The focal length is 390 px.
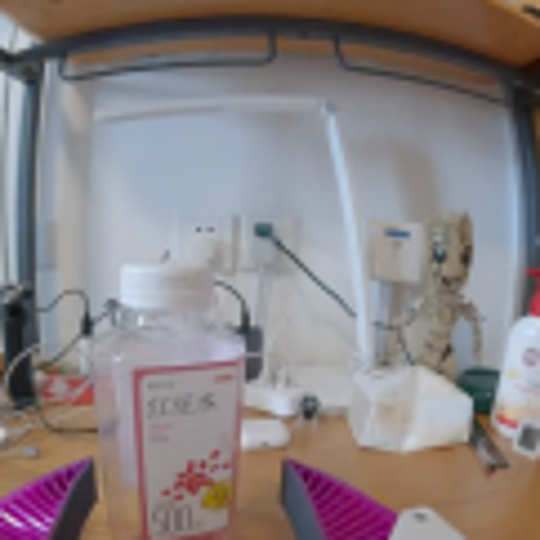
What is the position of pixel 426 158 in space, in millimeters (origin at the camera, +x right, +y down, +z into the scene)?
(257, -180, 573)

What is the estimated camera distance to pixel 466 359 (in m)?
0.587

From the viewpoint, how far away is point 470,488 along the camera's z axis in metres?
0.283

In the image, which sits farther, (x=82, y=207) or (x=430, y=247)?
(x=82, y=207)

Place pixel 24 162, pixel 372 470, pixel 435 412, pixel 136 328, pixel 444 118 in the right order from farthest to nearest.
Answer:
pixel 444 118
pixel 24 162
pixel 435 412
pixel 372 470
pixel 136 328

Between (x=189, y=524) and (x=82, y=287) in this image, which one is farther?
(x=82, y=287)

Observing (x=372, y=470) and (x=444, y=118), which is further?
(x=444, y=118)

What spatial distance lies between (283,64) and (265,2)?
0.502ft

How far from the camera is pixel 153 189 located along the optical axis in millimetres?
559

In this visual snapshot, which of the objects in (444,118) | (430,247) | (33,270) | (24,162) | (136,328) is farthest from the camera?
(444,118)

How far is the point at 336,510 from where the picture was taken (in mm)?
108

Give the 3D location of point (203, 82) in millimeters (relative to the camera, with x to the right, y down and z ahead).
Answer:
(-89, -293, 551)

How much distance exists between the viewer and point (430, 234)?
0.447m

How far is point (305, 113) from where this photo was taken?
0.561 m

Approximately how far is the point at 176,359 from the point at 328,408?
345mm

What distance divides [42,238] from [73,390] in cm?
26.4

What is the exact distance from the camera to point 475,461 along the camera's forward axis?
329 millimetres

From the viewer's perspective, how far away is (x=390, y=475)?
31.7 cm

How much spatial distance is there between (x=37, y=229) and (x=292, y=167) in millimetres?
414

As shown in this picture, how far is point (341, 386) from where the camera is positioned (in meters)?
0.503

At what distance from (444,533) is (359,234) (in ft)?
1.464

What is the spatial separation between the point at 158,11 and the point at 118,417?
48.4 cm

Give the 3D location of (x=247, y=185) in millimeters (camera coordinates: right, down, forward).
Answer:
(-29, -124, 565)
